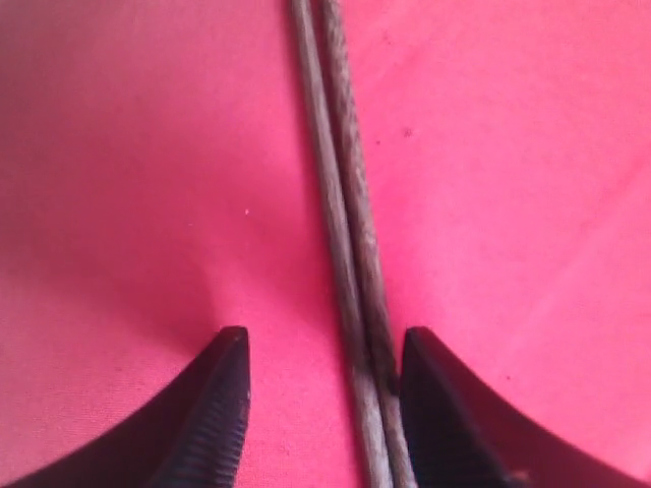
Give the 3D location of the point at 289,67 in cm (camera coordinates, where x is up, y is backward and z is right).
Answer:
(4.1, -13.0, -0.9)

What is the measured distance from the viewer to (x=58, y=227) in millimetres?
130

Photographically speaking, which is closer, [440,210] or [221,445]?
[221,445]

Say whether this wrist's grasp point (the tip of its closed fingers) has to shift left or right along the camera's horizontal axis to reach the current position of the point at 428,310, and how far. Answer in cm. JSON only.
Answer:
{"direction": "right", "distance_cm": 2.9}

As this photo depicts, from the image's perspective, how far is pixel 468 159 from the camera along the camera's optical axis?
0.433ft

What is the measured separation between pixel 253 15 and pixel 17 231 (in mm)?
82

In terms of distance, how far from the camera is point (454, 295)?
0.439 ft

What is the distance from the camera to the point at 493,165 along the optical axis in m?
0.132

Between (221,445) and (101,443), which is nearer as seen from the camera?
(101,443)

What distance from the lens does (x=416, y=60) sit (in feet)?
0.428

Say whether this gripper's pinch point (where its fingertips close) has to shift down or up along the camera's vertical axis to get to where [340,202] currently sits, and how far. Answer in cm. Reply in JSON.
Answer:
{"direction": "up", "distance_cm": 3.7}

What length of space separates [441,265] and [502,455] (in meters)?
0.069

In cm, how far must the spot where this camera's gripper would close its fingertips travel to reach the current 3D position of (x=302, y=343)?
1.5

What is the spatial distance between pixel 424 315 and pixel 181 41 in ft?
0.312

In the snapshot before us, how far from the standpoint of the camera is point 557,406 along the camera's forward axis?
13.6 cm

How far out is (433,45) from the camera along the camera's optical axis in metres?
0.130

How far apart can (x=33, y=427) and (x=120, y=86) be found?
9.2cm

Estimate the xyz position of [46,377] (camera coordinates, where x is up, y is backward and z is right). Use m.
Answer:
(-0.040, -0.132, -0.072)

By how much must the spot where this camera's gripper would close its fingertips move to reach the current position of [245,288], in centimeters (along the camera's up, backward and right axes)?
(1.5, -1.2, -2.0)

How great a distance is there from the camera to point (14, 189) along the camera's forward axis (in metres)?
0.130

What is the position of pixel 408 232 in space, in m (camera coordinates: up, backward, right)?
(-0.002, -0.132, 0.022)

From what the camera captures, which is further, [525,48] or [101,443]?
[525,48]

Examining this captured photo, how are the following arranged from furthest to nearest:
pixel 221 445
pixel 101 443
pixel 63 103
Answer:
pixel 63 103, pixel 221 445, pixel 101 443

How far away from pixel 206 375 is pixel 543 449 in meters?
0.056

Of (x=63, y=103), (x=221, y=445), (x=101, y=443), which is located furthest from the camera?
(x=63, y=103)

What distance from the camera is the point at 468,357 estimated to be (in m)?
0.135

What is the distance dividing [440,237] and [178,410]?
80mm
